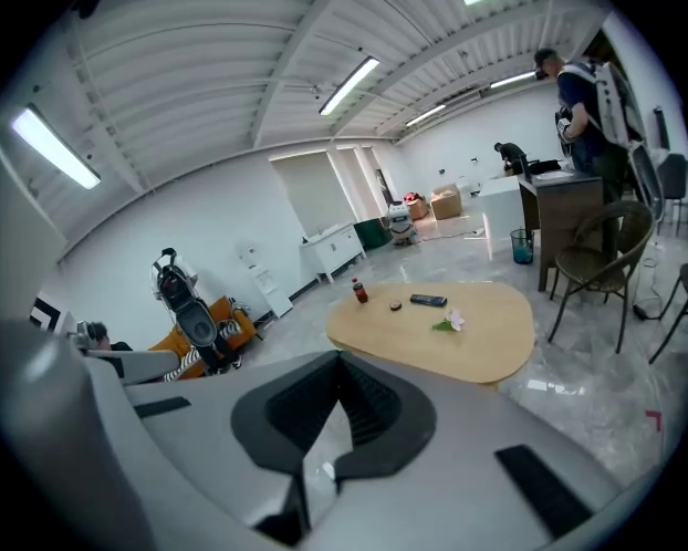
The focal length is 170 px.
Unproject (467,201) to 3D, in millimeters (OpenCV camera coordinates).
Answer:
(3453, -2035, 3835)

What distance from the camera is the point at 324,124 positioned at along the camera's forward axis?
2.830 meters

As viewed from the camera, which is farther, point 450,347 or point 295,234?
point 295,234

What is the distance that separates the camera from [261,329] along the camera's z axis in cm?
235.7

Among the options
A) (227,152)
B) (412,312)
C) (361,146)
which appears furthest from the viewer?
(361,146)

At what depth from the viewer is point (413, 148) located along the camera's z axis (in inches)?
178.48

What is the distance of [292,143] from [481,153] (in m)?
5.015

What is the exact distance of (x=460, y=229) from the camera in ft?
8.056

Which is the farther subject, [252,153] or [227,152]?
[252,153]

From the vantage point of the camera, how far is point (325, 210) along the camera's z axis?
346.4 centimetres

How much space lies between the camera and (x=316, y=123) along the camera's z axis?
2.680m

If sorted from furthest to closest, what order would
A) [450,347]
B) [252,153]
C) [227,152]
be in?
[252,153]
[227,152]
[450,347]

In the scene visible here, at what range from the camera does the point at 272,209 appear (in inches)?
105.27

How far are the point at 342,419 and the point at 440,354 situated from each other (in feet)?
2.403

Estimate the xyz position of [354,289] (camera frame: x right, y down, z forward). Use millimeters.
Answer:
(61, 81, 972)

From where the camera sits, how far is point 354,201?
12.840ft

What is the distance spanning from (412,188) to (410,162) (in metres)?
0.939

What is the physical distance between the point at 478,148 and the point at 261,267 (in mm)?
6132

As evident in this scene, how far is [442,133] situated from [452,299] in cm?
578.7

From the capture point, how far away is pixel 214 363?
1.531m

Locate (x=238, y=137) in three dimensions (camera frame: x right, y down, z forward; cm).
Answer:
(-172.0, -223.7, 196.9)

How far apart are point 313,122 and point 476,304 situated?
3.915m

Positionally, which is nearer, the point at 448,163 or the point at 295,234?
the point at 295,234
